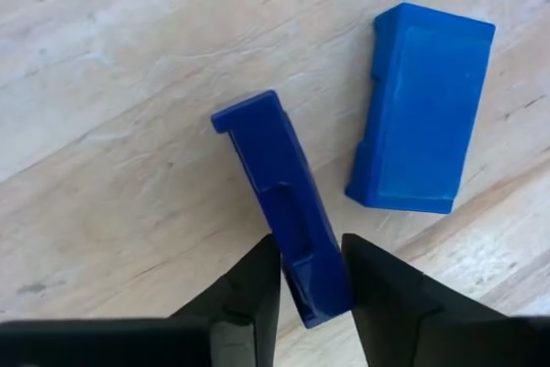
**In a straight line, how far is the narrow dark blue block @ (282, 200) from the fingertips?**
about 3.6 cm

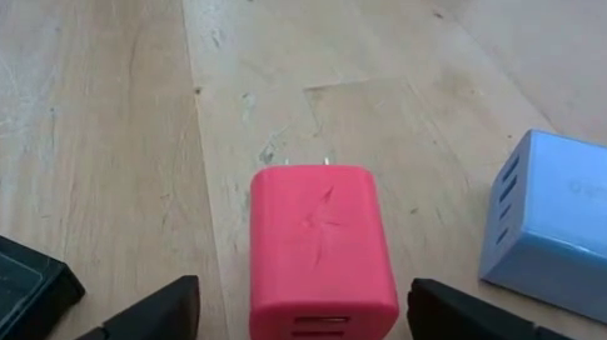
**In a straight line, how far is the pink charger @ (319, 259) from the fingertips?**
about 2.6 cm

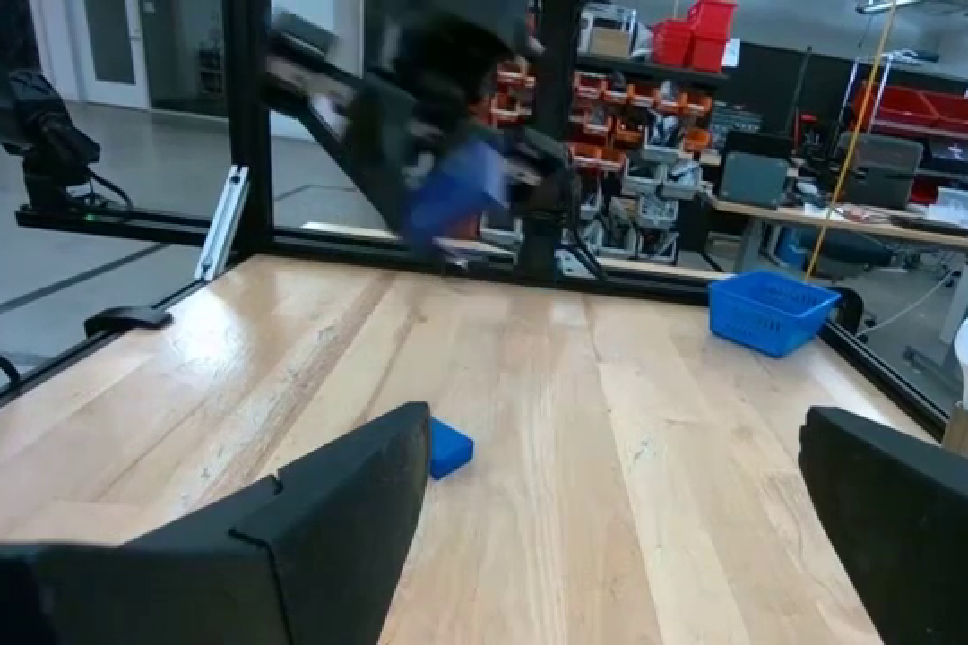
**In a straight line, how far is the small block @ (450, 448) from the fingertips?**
about 29.1 cm

